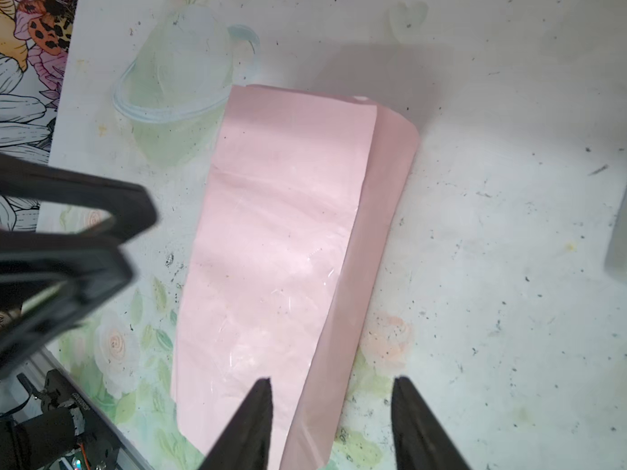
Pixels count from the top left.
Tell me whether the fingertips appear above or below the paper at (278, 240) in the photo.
below

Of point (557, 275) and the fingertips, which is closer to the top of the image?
point (557, 275)

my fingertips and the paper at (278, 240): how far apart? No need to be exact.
~5 inches

